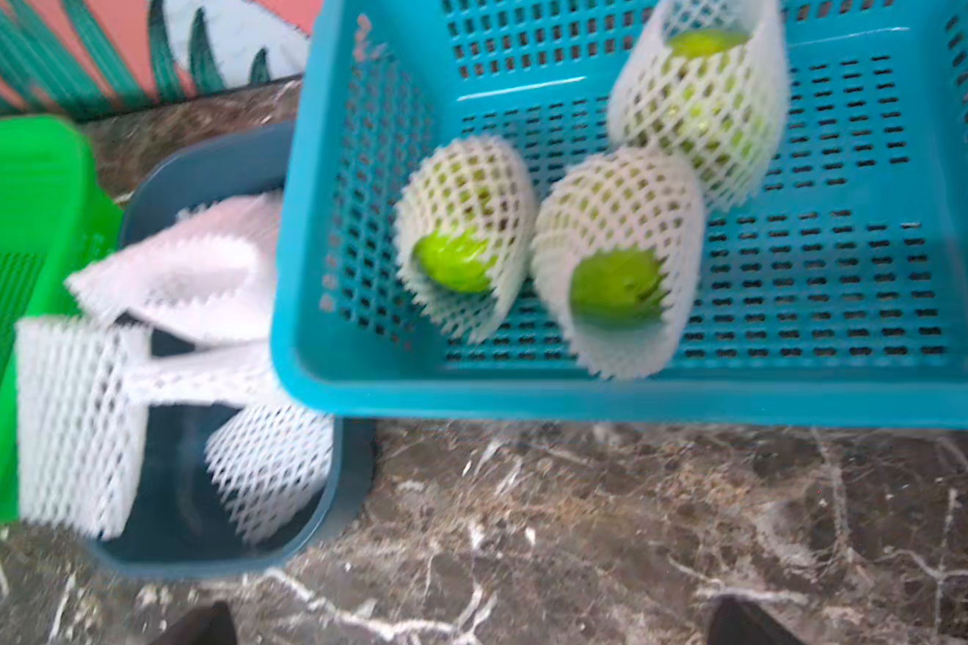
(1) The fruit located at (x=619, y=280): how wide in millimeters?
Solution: 38
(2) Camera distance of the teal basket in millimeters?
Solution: 249
